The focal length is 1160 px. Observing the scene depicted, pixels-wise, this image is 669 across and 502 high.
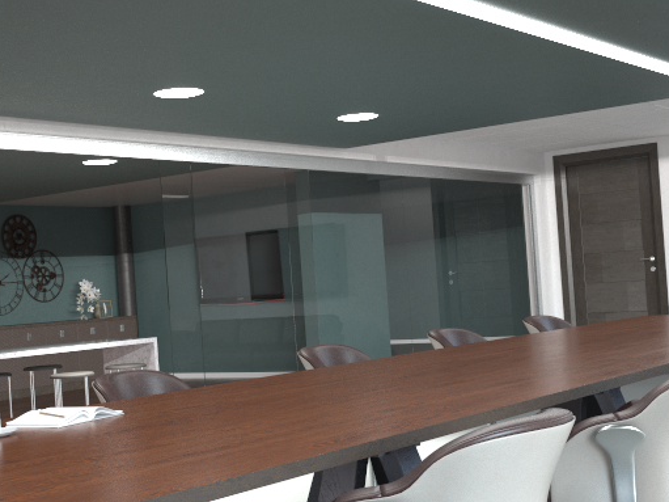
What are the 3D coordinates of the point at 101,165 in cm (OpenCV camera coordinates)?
(-174, -64, 863)

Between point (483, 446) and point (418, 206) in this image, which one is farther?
point (418, 206)

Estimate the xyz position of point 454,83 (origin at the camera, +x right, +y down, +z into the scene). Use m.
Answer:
(0.63, -0.87, 6.11)

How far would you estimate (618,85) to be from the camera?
6611mm

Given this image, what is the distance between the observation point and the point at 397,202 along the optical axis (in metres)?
9.45

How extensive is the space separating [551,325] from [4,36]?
12.8 feet

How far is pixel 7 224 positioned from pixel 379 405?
1120 centimetres

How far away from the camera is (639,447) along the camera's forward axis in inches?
115

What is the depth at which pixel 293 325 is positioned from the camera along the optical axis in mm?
8205

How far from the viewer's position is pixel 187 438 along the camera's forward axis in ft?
8.33

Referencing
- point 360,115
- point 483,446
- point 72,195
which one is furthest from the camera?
point 72,195

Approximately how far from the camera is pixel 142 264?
582 inches

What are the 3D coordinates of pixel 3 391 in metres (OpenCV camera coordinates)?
(-3.68, 1.56, 12.73)

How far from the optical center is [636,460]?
2.93 metres

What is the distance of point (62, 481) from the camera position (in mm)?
2033

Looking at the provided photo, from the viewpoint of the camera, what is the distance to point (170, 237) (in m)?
7.26

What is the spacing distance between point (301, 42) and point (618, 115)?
16.3 ft

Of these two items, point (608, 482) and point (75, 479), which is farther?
point (608, 482)

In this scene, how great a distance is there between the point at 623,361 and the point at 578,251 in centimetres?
765

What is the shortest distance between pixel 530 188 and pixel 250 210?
4.31 metres

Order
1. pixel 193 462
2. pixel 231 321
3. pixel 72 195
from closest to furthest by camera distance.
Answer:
1. pixel 193 462
2. pixel 231 321
3. pixel 72 195

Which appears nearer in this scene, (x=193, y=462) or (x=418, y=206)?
(x=193, y=462)

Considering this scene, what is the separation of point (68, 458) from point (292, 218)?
19.7ft
